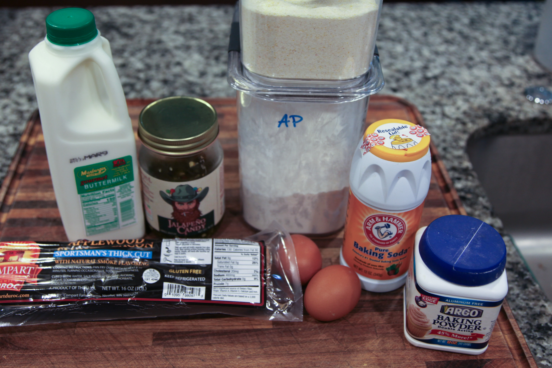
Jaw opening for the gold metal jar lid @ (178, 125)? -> 7.2 centimeters
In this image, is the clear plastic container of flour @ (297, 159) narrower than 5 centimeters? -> no
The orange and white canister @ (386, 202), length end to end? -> 14.8 centimeters
